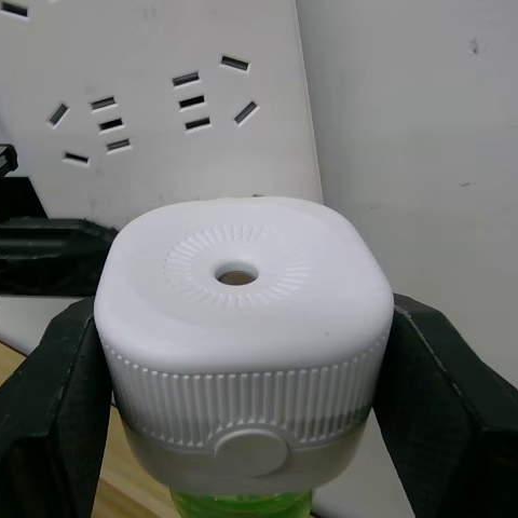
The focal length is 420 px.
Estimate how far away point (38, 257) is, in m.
0.12
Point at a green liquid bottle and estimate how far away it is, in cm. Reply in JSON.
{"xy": [237, 503], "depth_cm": 8.7}
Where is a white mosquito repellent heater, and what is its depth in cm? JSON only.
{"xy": [243, 290], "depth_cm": 7.8}
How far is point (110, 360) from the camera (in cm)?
7.6
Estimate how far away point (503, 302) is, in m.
0.17
